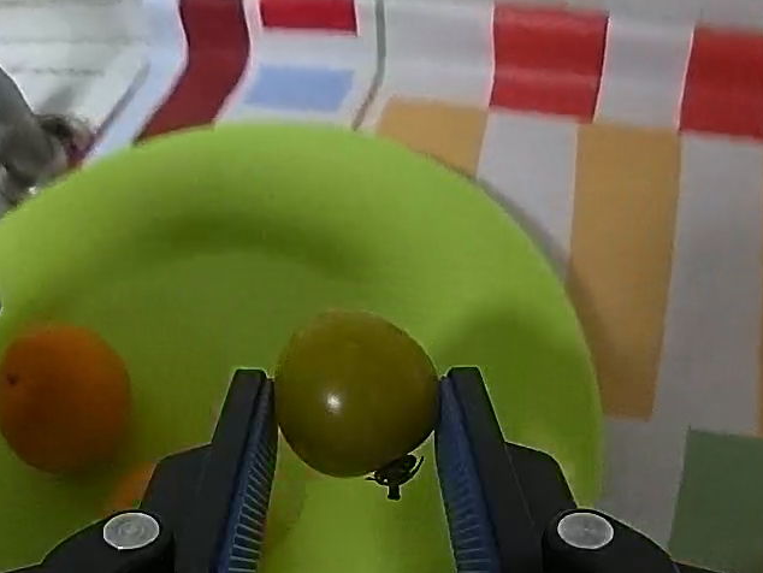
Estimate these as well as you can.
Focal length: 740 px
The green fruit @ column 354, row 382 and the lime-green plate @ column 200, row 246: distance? Roughly 136 mm.
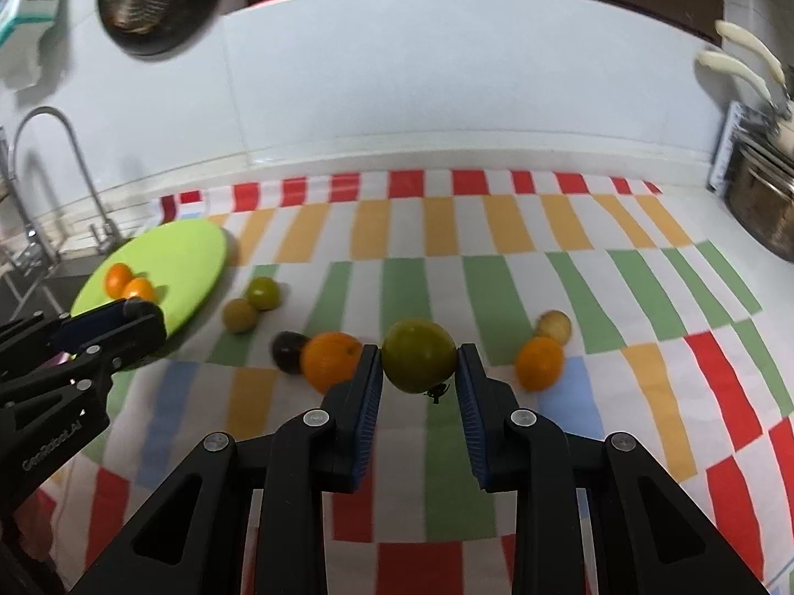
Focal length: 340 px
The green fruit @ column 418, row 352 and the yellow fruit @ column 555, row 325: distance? Roughly 135 mm.
